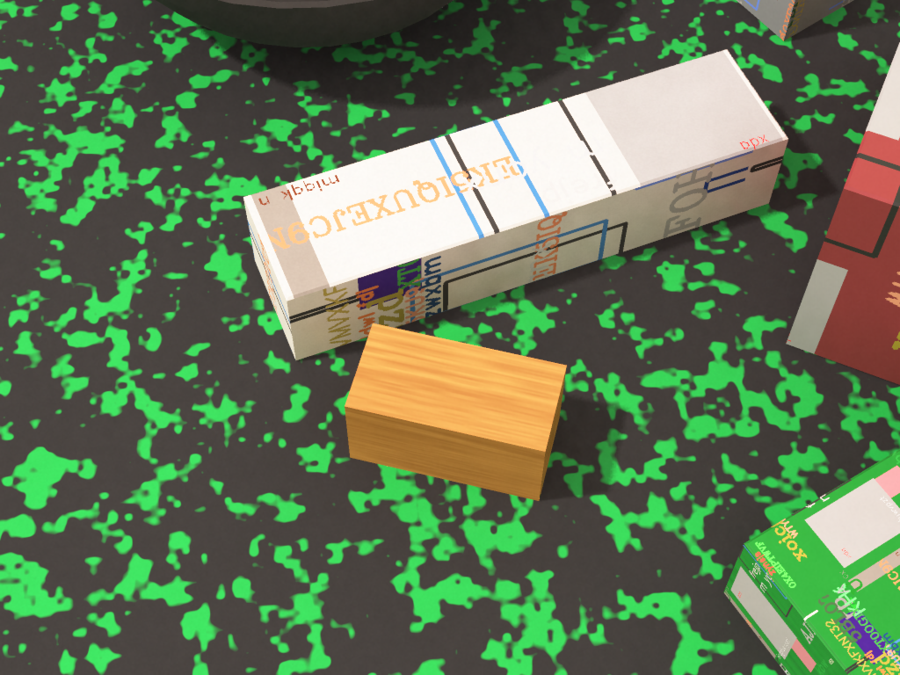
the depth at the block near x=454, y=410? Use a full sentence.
From where the picture was taken, the block near x=454, y=410 is about 17.4 in away.
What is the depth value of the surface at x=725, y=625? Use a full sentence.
The image puts the surface at x=725, y=625 at a depth of 17.4 in.
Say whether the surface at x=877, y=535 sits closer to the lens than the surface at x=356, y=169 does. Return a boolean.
true
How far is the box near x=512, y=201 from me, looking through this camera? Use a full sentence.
As far as I can tell, the box near x=512, y=201 is 18.9 in from the camera.
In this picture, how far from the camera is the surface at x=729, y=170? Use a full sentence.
The scene depth at the surface at x=729, y=170 is 19.6 in.
